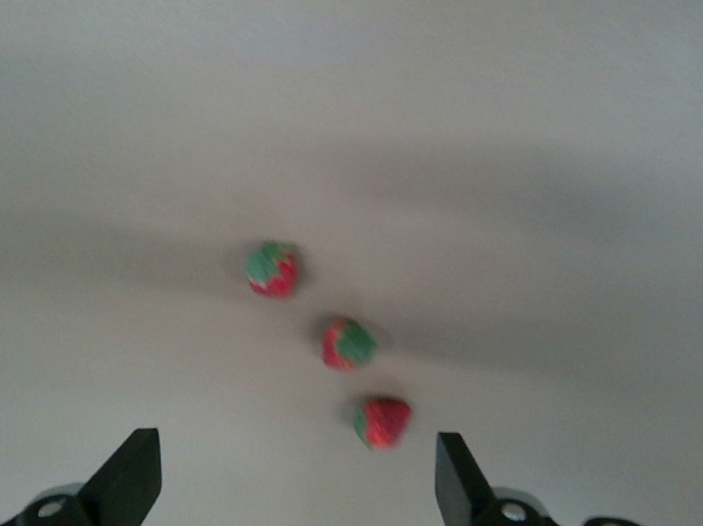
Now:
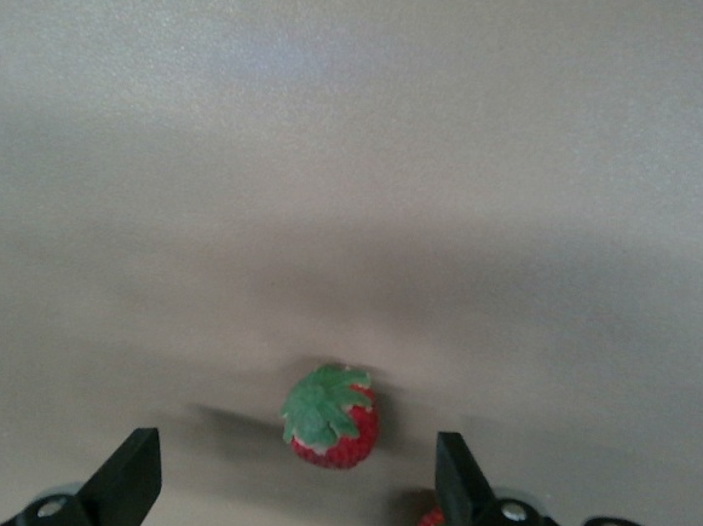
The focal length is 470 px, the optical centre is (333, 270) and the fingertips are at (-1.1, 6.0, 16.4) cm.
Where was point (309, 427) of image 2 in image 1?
[256, 273]
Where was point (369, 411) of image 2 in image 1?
[289, 265]
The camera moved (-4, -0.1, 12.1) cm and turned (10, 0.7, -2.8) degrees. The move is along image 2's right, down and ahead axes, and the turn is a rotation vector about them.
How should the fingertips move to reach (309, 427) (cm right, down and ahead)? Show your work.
Match in image 1: (256, 273)
Lens distortion: small
With the camera's turn undone = (256, 273) rotated by (-10, -0.7, 2.8) degrees = (247, 352)
Shift in y = 352 − 427 = -75 px
Pixels from centre = 352 − 270 = 82 px
Depth = (focal length × move down − pixels from centre × move ahead) ÷ shift = (470 × (-0.1) − 82 × 12.1) ÷ (-75) = (-47 − 992.2) ÷ (-75) = -1039.2 ÷ (-75) = 13.9 cm
Right of the camera = (x − centre x) × depth ÷ focal length = (309 − 333) × 13.9 ÷ 470 = -0.7 cm
Down from the camera = (y − centre y) × depth ÷ focal length = (427 − 270) × 13.9 ÷ 470 = 4.6 cm
Offset = (right, down, depth) − fingertips = (-0.7, 4.6, 13.9) − (-1.1, 6.0, 16.4) = (0.4, -1.4, -2.5) cm
Is that point where the fingertips would close? maybe
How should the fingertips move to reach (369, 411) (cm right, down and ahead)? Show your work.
Match in image 1: (289, 265)
Lens distortion: small
With the camera's turn undone = (289, 265) rotated by (-10, -0.7, 2.8) degrees = (281, 345)
Shift in x = 281 − 369 = -88 px
Pixels from centre = 281 − 333 = -52 px
Depth = (focal length × move right − pixels from centre × move ahead) ÷ shift = (470 × (-4) − (-52) × 12.1) ÷ (-88) = (-1880 − (-629.2)) ÷ (-88) = -1250.8 ÷ (-88) = 14.2 cm
Right of the camera = (x − centre x) × depth ÷ focal length = (369 − 333) × 14.2 ÷ 470 = 1.1 cm
Down from the camera = (y − centre y) × depth ÷ focal length = (411 − 270) × 14.2 ÷ 470 = 4.3 cm
Offset = (right, down, depth) − fingertips = (1.1, 4.3, 14.2) − (-1.1, 6.0, 16.4) = (2.2, -1.7, -2.2) cm
Is that point where the fingertips would close? no
